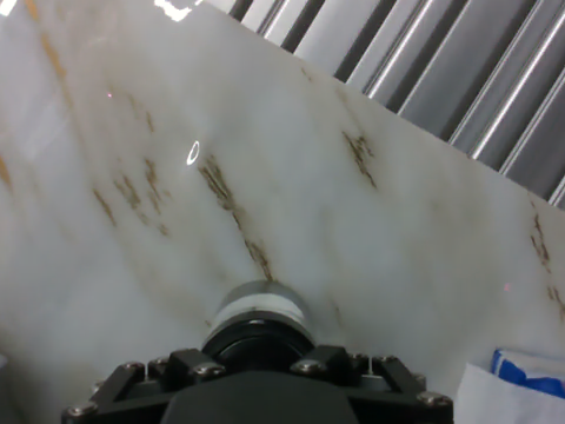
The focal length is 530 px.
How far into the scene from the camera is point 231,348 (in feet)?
0.793

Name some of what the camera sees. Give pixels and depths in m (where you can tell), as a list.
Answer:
- pale jar [258, 307]
- lid [254, 342]: 0.243 m

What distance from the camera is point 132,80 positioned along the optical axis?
13.79 inches

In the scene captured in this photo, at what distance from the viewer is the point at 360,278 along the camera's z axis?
0.362m

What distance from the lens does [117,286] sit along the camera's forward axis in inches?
14.03

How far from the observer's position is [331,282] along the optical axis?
0.362m

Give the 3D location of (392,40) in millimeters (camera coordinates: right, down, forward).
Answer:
(74, -115, 358)

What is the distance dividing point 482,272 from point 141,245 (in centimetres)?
23.1

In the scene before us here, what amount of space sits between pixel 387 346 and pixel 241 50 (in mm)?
222

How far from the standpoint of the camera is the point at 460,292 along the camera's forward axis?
1.200 ft

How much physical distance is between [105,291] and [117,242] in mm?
34

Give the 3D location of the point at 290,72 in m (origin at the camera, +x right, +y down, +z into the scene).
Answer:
(0.005, -0.093, 0.354)

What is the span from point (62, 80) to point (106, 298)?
0.148m

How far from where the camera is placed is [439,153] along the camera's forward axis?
0.362 meters

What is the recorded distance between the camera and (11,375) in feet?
1.171
